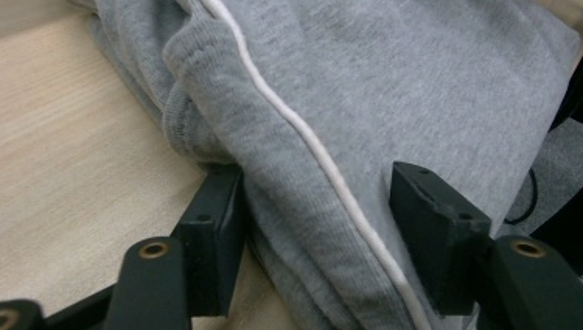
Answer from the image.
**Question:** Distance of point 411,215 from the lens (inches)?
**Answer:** I'd say 3.3 in.

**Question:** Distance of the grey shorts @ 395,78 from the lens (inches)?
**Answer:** I'd say 5.4 in.

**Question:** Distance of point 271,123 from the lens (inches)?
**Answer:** I'd say 3.0 in.

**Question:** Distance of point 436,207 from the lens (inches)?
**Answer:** I'd say 2.9 in.

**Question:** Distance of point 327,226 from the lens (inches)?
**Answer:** I'd say 2.9 in.

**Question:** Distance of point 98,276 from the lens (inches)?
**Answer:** I'd say 3.7 in.

